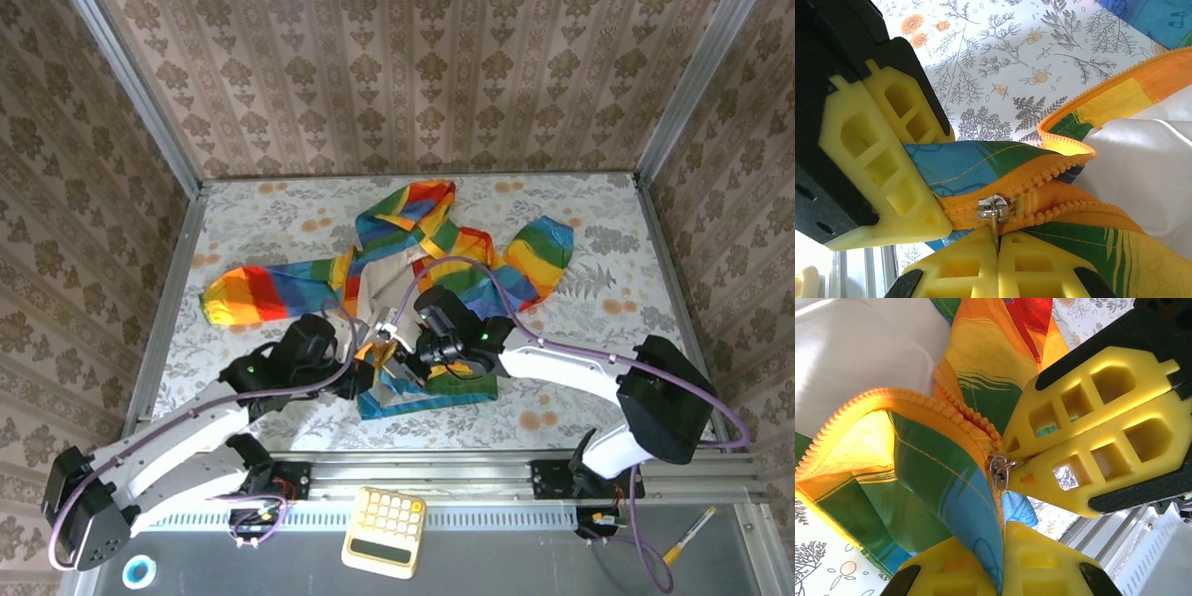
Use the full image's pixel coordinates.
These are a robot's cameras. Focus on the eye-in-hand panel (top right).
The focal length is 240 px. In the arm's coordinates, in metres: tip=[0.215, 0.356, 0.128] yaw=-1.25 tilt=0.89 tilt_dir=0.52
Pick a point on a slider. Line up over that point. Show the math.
Slider: pixel (994, 208)
Spot straight below the gripper: (1031, 249)
Error right in the picture ≈ 0.003 m
Error up in the picture ≈ 0.009 m
Picture right, in the arm's axes = (cos(yaw), sin(yaw)) = (cos(-1.25), sin(-1.25)) = (0.315, -0.949)
Picture up, in the arm's axes = (-sin(yaw), cos(yaw)) = (0.949, 0.315)
Move = error right · picture right + error up · picture up = 0.003 · (0.315, -0.949) + 0.009 · (0.949, 0.315) = (0.009, 0.000) m
Goal = tip + move = (0.215, 0.356) + (0.009, 0.000) = (0.224, 0.356) m
Length of the move = √(0.009² + 0.000²) = 0.009 m
Already lined up (within 0.02 m)? 0.009 < 0.02, so yes
